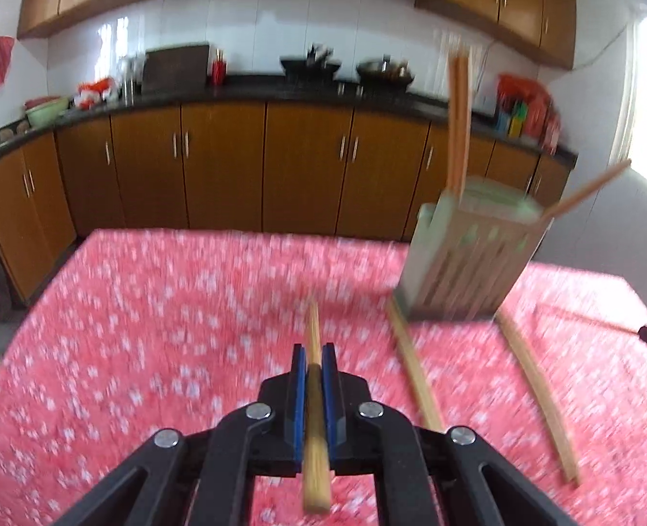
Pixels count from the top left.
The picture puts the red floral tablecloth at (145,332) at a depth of 9 inches.
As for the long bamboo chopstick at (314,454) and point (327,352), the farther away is point (327,352).
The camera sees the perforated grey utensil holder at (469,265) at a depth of 10 inches.
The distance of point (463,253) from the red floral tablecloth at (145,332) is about 12 inches.
